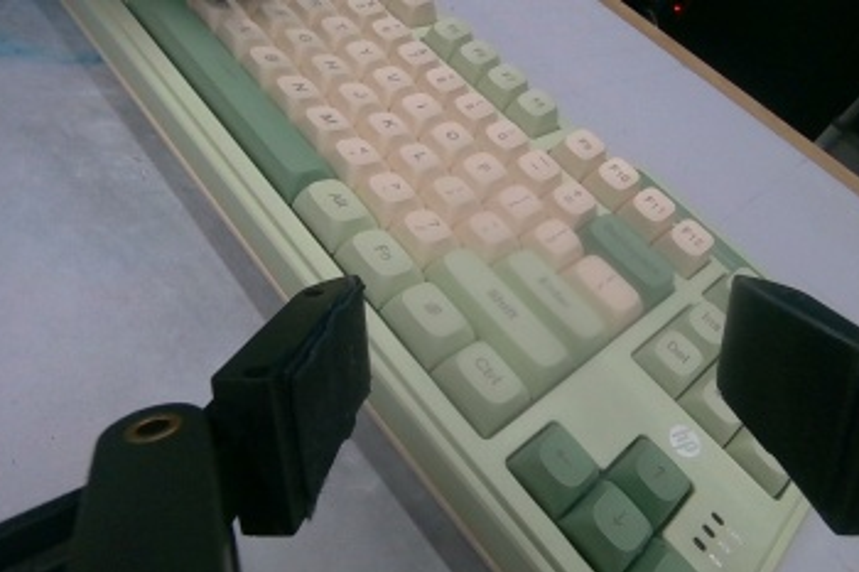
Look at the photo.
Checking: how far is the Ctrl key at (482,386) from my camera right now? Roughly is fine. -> Around 14 centimeters
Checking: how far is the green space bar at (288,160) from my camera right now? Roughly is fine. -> Around 17 centimeters
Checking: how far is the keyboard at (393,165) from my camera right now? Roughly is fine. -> Around 18 centimeters
